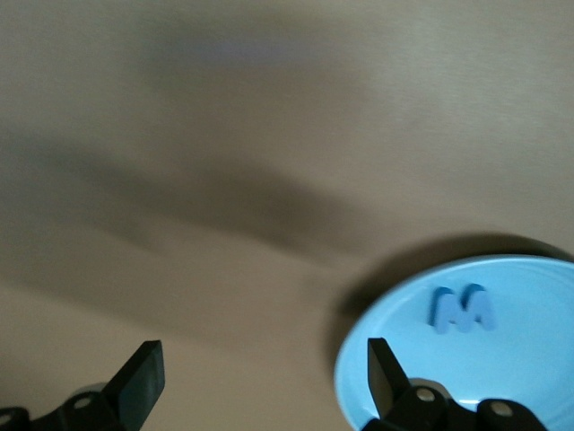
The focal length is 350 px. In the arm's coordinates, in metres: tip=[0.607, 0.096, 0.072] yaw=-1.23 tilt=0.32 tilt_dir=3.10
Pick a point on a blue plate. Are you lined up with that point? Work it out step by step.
Blue plate: at (518, 361)
Going straight down, the gripper lands at: (285, 260)
Offset right in the picture ≈ 0.165 m
Offset up in the picture ≈ -0.072 m
Picture right, in the arm's axes = (cos(yaw), sin(yaw)) = (cos(-1.23), sin(-1.23)) = (0.334, -0.942)
Picture up, in the arm's axes = (-sin(yaw), cos(yaw)) = (0.942, 0.334)
Move = offset right × picture right + offset up × picture up = 0.165 × (0.334, -0.942) + (-0.072) × (0.942, 0.334) = (-0.013, -0.179) m
New position = tip + move = (0.607, 0.096) + (-0.013, -0.179) = (0.594, -0.083) m
Length of the move = √((-0.013)² + (-0.179)²) = 0.179 m
Lined up (within 0.02 m)? 0.179 ≥ 0.02, so no
